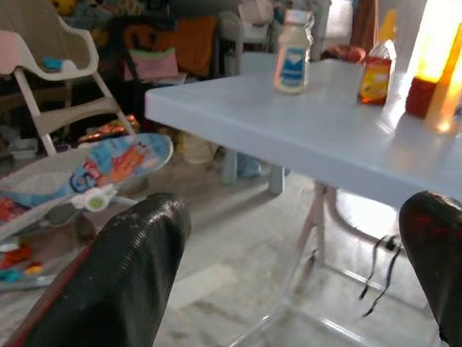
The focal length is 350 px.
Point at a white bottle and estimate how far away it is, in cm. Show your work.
Position in the image: (295, 38)
Endpoints: (288, 92), (299, 11)
Size in the image = sqrt((299 - 288)**2 + (92 - 11)**2) = 82 px
Physical size ~ 14.3 cm
Depth = focal length * physical size / size in the image = 350 * 14.3 / 82 = 61.0 cm
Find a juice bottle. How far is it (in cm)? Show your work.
Position in the image: (380, 58)
Endpoints: (368, 54), (395, 60)
Size in the image = sqrt((395 - 368)**2 + (60 - 54)**2) = 28 px
Physical size ~ 4.9 cm
Depth = focal length * physical size / size in the image = 350 * 4.9 / 28 = 61.3 cm
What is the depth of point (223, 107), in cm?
56.2
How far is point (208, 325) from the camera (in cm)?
104.8
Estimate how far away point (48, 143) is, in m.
1.425
